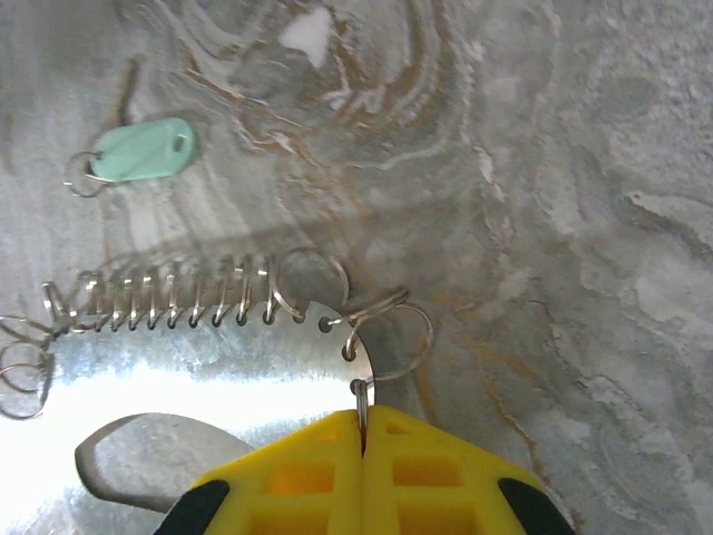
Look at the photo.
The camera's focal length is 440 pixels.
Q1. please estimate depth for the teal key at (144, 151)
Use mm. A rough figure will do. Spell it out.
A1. one hundred sixty-four millimetres

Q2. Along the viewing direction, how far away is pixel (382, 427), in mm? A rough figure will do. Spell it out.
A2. eighty-two millimetres

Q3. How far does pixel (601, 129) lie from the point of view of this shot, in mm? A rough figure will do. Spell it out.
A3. one hundred four millimetres

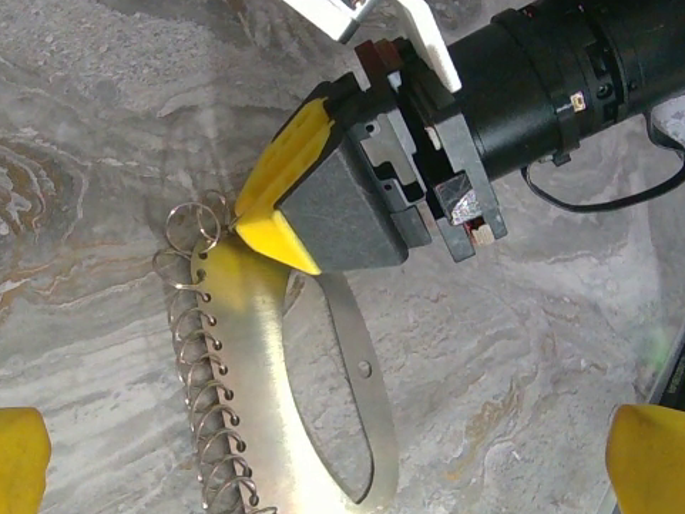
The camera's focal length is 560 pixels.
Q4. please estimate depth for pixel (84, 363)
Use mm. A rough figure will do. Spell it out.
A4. one hundred ninety-eight millimetres

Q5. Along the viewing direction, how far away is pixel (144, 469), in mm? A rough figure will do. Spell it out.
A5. one hundred ninety-eight millimetres

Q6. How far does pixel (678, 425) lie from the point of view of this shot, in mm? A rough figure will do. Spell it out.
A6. eighty-three millimetres

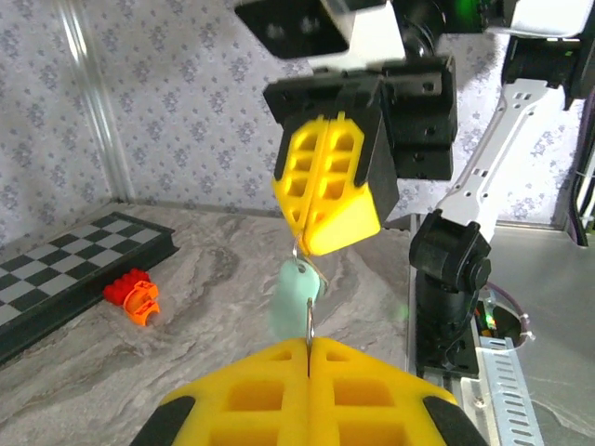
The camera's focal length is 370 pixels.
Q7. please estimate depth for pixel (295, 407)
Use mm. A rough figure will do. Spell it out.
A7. sixty-one millimetres

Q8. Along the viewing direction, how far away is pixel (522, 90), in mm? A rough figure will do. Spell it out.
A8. four hundred twenty-five millimetres

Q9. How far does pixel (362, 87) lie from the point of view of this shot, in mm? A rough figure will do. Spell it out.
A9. one hundred seventy-six millimetres

